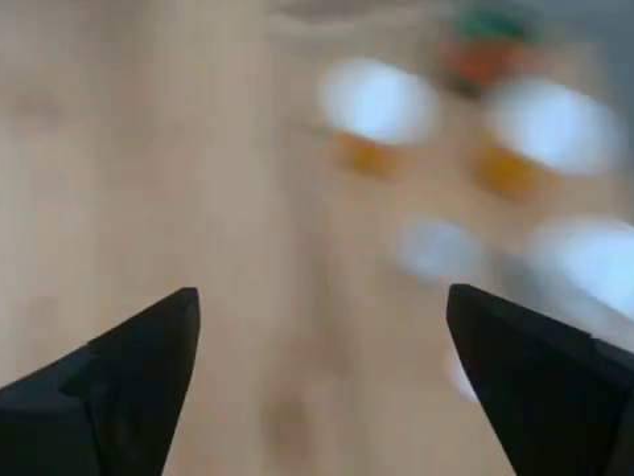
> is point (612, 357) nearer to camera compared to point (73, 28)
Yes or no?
Yes
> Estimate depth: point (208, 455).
16.7 inches
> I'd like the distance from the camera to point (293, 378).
17.3 inches
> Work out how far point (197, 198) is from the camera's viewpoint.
17.2 inches
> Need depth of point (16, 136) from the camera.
17.4 inches
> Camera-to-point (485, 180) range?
18.8 inches
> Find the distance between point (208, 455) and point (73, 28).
19.4 inches
